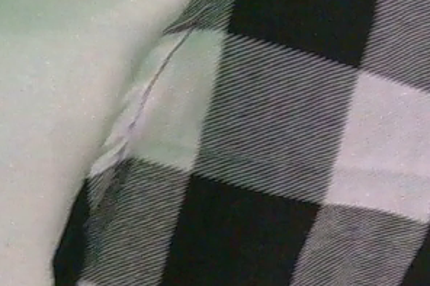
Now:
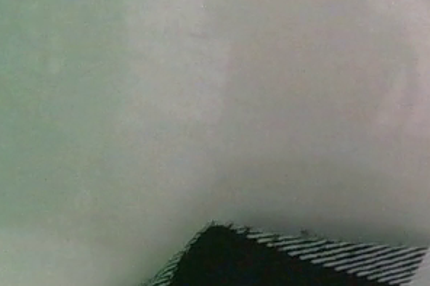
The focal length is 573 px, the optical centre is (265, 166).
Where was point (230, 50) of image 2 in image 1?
out of view
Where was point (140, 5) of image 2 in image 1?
out of view
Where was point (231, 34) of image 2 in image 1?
out of view
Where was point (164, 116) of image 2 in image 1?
out of view
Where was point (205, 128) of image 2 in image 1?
out of view
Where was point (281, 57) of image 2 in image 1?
out of view
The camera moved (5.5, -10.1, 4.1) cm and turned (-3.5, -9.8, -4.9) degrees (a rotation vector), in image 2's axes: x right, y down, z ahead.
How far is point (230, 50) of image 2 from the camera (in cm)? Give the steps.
Same point in image 1: out of view, so can't triangulate
Depth by eye ≈ 10.2 cm
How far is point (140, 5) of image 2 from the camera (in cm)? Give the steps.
Same point in image 1: out of view, so can't triangulate
Depth by eye ≈ 10.1 cm
